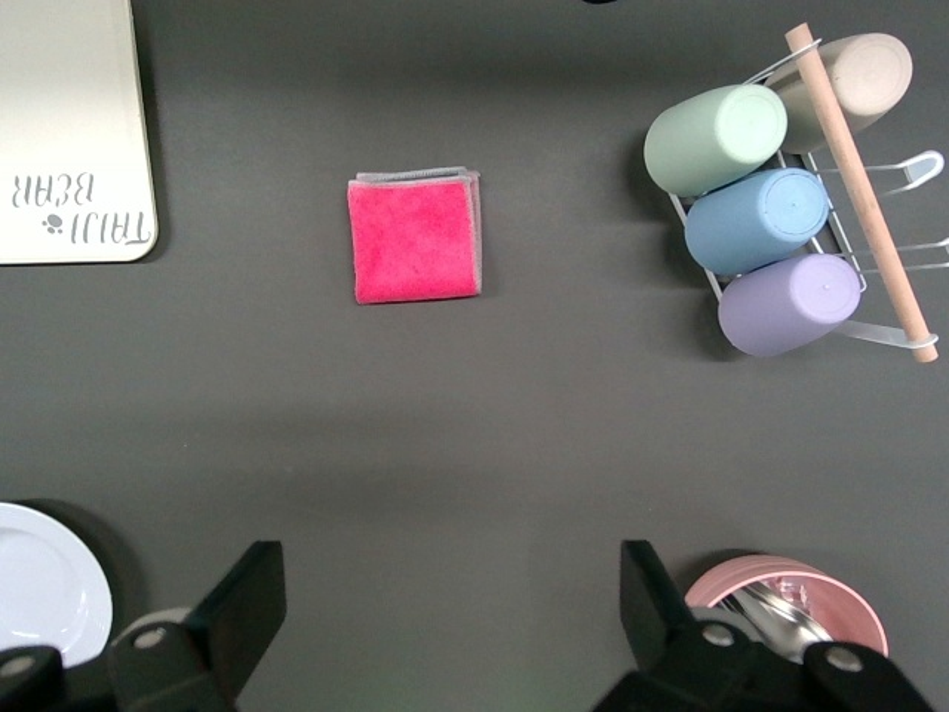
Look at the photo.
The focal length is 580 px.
Someone sharing the camera's viewpoint is told to glance toward the plate at [54, 586]. With 12 o'clock straight ahead, should they glance nearer 3 o'clock or 9 o'clock?
Answer: 9 o'clock
With the camera turning rightward, would whatever is at the centre of the current view leave the shot later or earlier than the pink bowl at [838, 607]?
Answer: earlier
To put the plate at [54, 586] at the image centre by turning the camera, should the camera turn right or left?
Answer: left
Moving sideways at a steady speed, the pink bowl at [838, 607] would exit the picture quickest by heading which way, right or left?
Answer: right
